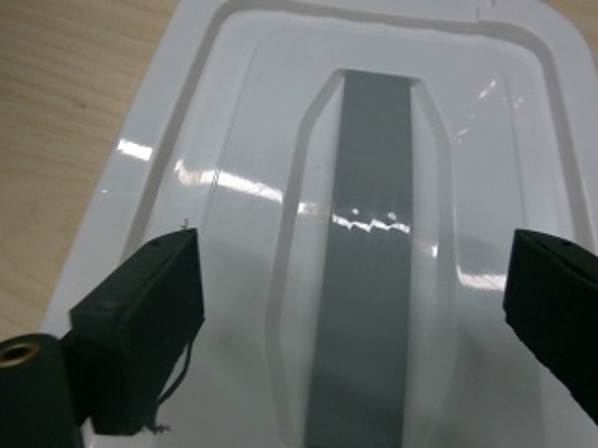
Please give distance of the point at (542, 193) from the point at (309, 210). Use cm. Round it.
~8 cm

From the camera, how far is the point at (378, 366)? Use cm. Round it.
~12 cm

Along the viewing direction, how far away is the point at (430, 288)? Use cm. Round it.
~13 cm

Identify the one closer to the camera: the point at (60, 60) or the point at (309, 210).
The point at (309, 210)

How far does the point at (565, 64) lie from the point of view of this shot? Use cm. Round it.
~16 cm

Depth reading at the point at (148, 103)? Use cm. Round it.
~16 cm

